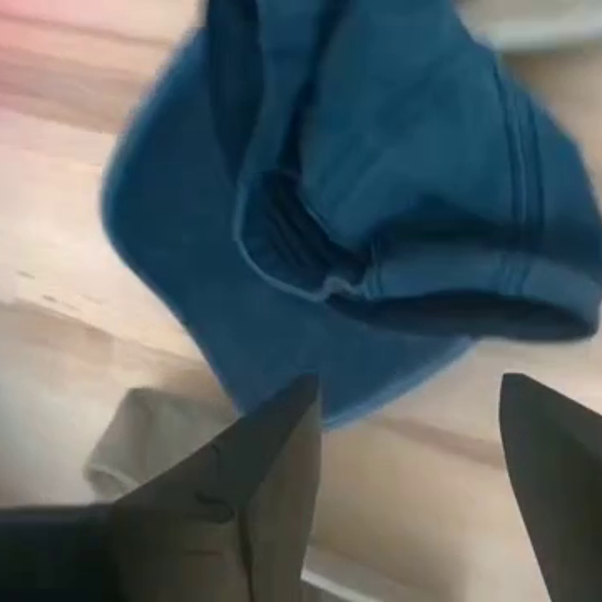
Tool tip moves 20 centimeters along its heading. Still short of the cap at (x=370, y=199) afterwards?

No

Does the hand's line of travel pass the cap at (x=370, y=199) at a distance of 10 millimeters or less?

No

